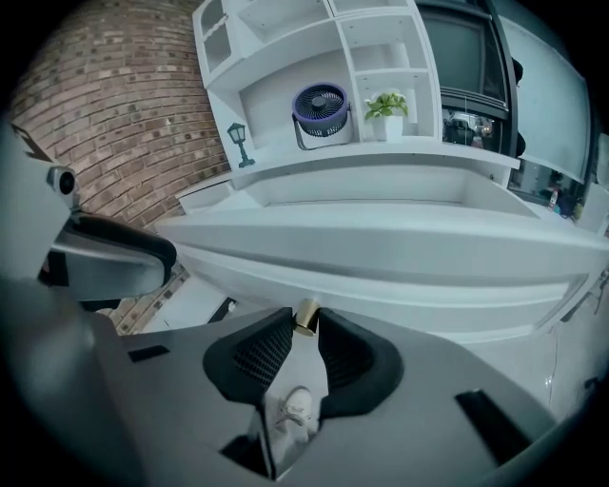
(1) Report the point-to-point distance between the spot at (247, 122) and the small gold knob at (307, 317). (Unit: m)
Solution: 1.163 metres.
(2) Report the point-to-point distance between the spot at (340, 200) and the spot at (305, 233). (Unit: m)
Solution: 0.278 metres.
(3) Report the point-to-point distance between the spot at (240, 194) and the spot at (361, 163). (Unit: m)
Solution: 0.298 metres.
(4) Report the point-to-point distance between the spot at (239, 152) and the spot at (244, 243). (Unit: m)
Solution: 0.896 metres.
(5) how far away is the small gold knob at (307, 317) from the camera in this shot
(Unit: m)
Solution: 0.097 metres.
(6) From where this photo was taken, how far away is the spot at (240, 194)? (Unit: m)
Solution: 0.342 metres.
